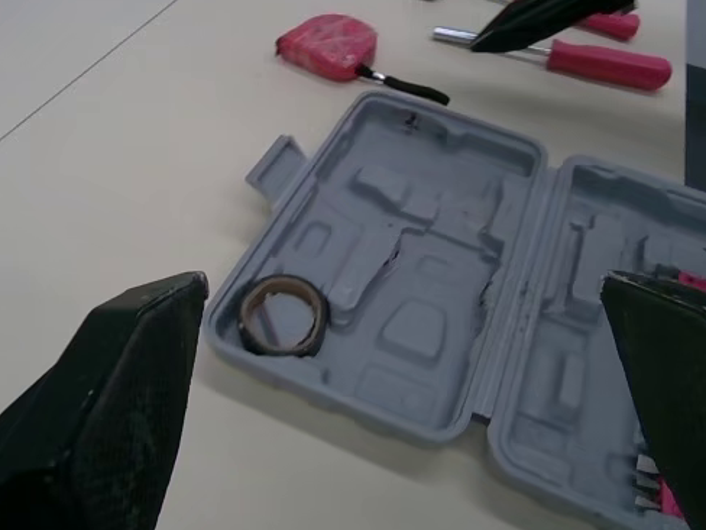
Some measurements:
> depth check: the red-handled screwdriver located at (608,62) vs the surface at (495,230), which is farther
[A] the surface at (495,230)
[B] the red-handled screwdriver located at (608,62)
B
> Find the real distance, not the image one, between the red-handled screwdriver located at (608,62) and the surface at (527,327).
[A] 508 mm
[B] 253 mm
B
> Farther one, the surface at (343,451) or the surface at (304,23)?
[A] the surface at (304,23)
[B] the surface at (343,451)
A
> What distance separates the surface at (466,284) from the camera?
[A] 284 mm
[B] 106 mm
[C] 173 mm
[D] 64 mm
A
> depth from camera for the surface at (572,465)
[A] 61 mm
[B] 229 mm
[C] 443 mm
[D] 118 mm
B
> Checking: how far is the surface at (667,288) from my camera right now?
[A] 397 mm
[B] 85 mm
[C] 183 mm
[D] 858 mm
B
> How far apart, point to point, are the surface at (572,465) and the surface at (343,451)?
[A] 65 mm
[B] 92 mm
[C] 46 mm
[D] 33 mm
B
